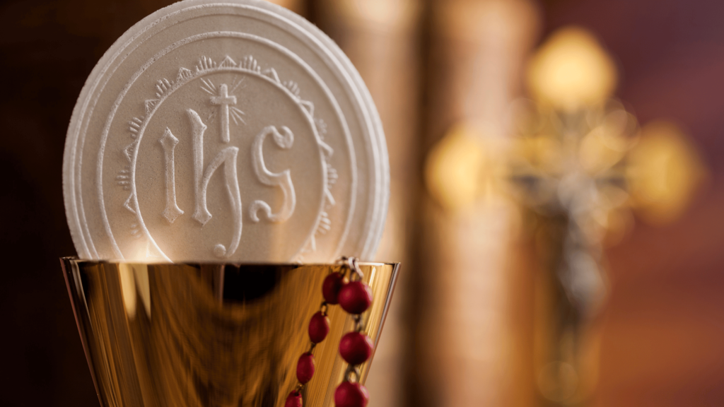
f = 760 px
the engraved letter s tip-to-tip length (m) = 0.022
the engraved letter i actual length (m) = 0.021
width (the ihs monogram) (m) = 0.048
